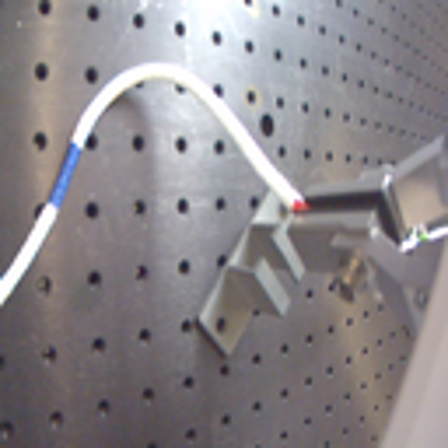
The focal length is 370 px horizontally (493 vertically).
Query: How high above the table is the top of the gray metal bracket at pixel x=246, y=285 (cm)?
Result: 2.9
